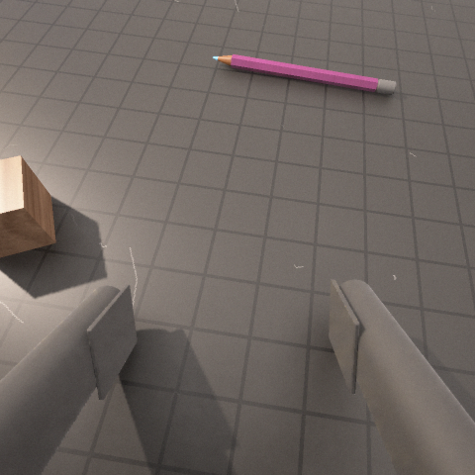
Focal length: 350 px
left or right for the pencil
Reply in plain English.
Right!
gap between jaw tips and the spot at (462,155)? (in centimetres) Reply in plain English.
I'd put it at 16 cm.
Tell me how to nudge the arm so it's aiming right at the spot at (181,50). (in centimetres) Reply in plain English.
Jog 4 cm to the left and 12 cm up.
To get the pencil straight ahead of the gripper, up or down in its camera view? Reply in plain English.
In the picture, up.
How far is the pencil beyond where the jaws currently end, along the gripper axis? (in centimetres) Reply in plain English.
12 cm ahead.
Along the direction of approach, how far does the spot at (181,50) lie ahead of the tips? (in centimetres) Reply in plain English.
14 cm in the pointing direction.
